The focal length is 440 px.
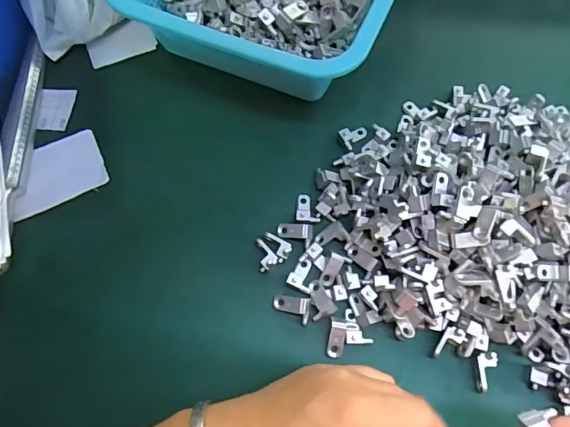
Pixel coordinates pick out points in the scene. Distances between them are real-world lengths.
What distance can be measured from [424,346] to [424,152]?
12.8 cm

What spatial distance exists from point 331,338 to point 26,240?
0.219 meters

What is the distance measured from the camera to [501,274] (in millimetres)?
264

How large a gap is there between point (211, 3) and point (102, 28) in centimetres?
10.9

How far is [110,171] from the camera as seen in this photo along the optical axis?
1.074 ft

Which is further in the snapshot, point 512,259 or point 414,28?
point 414,28

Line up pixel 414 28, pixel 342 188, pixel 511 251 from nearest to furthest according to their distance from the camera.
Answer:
pixel 511 251, pixel 342 188, pixel 414 28

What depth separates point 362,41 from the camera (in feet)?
0.937

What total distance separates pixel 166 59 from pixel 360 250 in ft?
0.735

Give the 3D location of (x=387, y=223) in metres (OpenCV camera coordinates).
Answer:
(0.067, 0.006, 0.289)

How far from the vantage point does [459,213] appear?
0.891 ft

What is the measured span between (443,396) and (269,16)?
0.265 metres

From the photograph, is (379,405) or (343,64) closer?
(379,405)

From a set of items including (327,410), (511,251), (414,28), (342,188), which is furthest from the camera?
(414,28)

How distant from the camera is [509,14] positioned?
405 millimetres

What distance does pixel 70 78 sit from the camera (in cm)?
35.3

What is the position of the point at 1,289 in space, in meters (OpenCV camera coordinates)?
(-0.191, 0.051, 0.298)

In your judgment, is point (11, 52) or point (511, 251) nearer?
point (511, 251)

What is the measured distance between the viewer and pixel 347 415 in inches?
7.93

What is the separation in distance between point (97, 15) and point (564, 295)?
15.17 inches

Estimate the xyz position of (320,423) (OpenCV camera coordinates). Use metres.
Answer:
(0.016, 0.097, 0.203)

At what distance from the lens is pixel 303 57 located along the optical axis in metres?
0.293

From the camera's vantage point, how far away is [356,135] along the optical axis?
33.7cm
